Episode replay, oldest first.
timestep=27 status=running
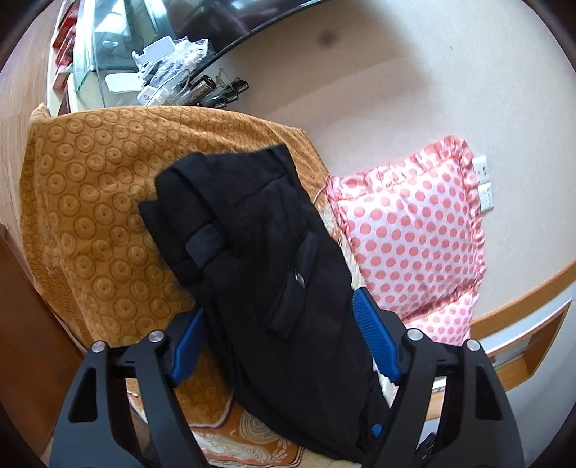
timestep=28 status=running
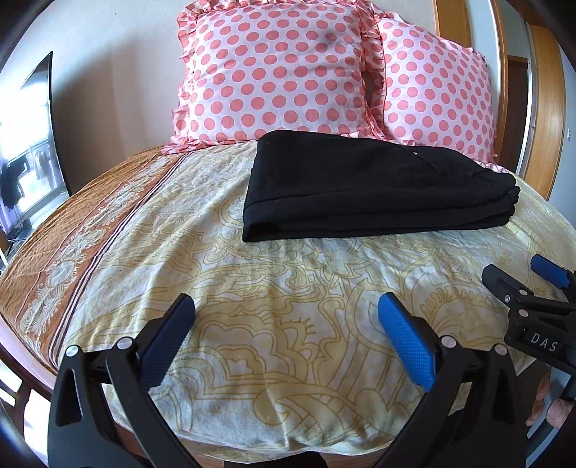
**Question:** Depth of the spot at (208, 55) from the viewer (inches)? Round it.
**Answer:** approx. 14 in

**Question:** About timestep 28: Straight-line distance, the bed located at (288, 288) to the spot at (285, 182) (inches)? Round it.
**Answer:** approx. 4 in

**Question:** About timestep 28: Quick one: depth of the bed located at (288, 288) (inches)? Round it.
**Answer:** approx. 5 in

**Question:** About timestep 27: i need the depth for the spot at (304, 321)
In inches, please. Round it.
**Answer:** approx. 6 in

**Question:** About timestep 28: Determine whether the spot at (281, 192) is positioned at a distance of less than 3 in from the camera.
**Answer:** no

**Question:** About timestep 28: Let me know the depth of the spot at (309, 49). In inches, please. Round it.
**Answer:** approx. 14 in

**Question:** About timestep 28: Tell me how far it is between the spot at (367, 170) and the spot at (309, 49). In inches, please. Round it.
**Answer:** approx. 14 in

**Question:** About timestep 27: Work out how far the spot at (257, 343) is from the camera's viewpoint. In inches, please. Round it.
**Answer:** approx. 4 in

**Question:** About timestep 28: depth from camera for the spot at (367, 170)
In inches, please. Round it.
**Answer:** approx. 9 in

